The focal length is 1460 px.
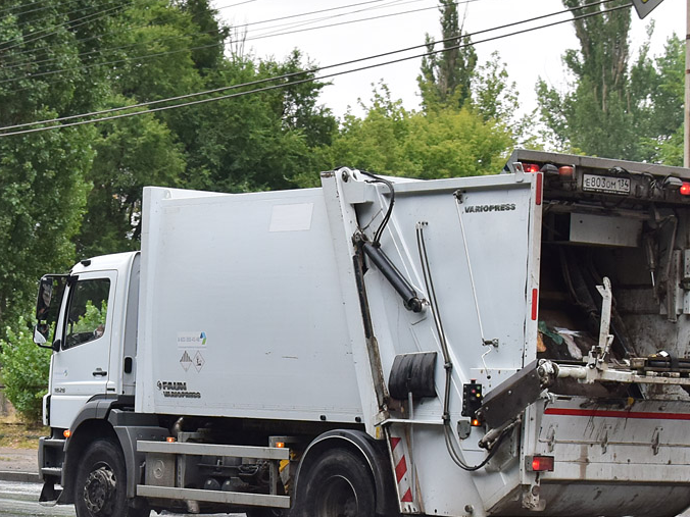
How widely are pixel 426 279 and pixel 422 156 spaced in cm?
5294

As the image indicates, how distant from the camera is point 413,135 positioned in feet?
213

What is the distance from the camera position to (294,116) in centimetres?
6722

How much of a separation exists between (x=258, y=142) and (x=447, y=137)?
859 centimetres

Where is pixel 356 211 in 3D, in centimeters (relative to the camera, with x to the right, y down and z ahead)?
(10, -38, 1186)

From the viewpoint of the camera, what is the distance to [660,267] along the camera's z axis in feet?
39.5

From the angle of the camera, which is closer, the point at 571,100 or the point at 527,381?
the point at 527,381

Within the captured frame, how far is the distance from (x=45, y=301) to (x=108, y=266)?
1.10m

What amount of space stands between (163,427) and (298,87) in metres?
53.4

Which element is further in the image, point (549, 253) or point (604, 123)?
point (604, 123)

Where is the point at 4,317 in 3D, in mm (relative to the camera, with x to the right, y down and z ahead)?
(-9108, 1587, 39297)

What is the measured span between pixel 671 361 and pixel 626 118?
5289cm

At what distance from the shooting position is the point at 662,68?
69610 mm

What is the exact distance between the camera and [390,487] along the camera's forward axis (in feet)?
37.2

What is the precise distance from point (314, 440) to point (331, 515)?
0.63 meters

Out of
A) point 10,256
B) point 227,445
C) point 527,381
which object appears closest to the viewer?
point 527,381

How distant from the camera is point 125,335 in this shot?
46.8 feet

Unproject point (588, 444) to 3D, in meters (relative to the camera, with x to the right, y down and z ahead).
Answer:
(1.82, 1.39, 10.88)

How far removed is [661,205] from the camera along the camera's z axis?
1195 cm

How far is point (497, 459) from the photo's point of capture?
10675mm

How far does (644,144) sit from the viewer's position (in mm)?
62452

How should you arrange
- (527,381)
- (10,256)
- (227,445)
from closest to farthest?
(527,381) < (227,445) < (10,256)

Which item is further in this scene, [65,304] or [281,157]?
[281,157]
